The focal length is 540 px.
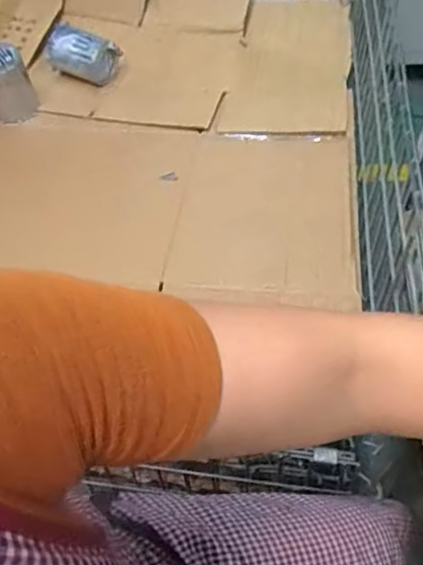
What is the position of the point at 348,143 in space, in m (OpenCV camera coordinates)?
(0.242, -0.245, 0.960)

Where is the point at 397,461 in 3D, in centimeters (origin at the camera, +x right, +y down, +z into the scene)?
(40.6, 39.1, 115.5)

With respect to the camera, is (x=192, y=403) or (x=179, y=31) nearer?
(x=192, y=403)

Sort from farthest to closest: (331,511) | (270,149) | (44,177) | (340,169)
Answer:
(44,177) → (270,149) → (340,169) → (331,511)

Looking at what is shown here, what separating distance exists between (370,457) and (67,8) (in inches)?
49.01

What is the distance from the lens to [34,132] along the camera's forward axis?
3.530 feet

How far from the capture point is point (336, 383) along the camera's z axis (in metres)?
0.309

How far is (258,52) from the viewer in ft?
3.858

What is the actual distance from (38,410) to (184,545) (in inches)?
13.66

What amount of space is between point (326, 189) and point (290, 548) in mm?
540

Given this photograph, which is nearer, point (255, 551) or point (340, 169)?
point (255, 551)

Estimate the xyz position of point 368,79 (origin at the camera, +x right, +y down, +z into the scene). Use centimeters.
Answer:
(29.8, -38.4, 103.7)

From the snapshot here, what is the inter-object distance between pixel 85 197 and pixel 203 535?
2.580 feet

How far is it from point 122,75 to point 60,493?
1097 mm

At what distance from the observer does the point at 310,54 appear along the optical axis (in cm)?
115.3

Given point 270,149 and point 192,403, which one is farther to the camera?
point 270,149

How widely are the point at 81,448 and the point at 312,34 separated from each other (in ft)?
3.735

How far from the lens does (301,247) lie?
2.744 ft

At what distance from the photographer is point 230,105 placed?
105.4cm

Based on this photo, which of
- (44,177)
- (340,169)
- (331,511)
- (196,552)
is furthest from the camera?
(44,177)

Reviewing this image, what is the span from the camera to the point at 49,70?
115.5 cm

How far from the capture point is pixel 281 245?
866mm

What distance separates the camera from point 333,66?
112.1 cm
